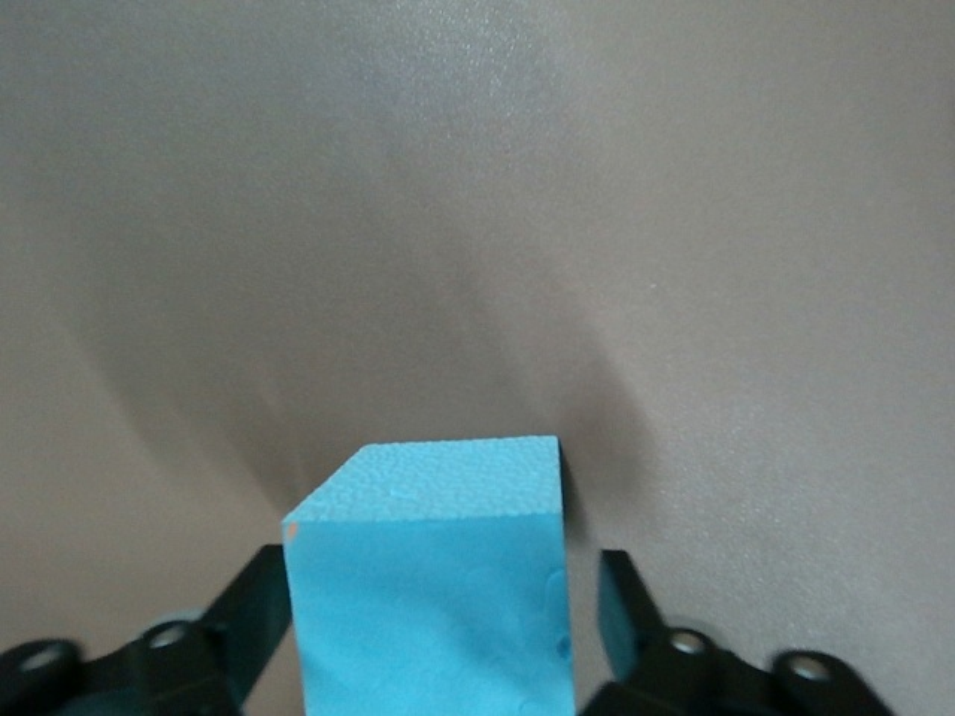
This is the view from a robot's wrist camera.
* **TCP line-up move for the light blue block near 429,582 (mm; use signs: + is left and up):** 1, 21
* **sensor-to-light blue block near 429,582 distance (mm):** 118
